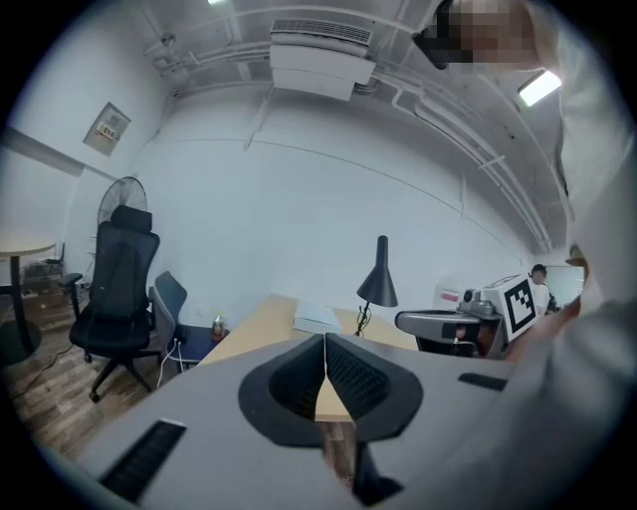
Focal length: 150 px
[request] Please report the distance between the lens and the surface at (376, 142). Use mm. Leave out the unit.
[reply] 1355
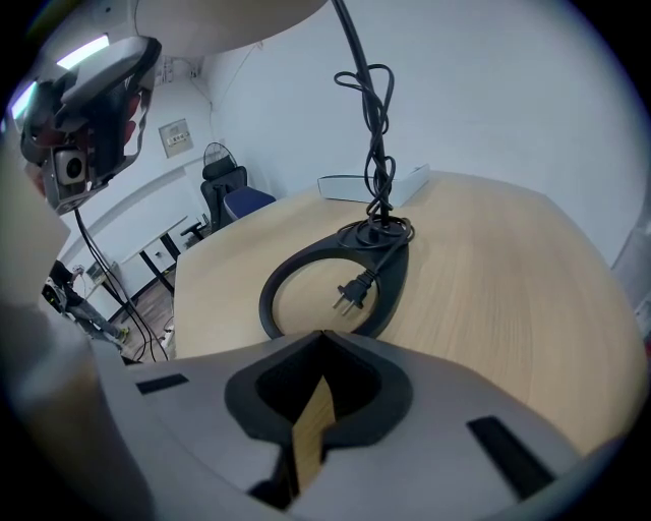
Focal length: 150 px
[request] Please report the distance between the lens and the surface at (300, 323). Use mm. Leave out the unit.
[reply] 141
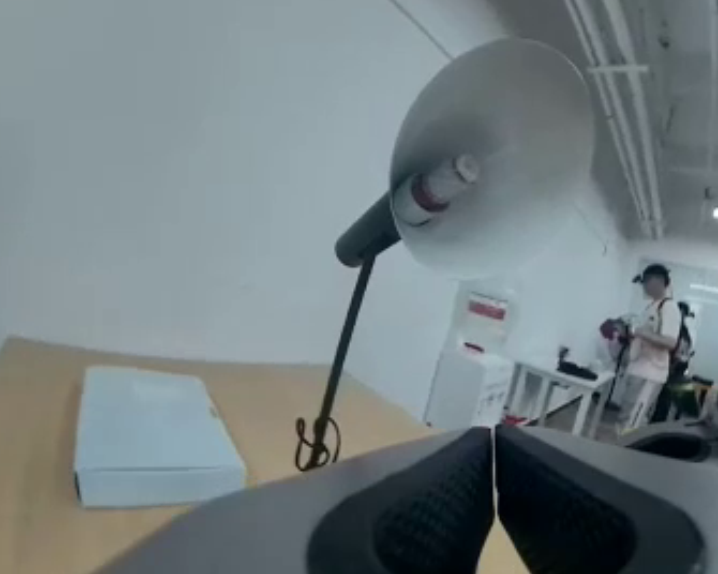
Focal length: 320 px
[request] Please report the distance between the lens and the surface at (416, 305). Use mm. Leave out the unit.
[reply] 1452
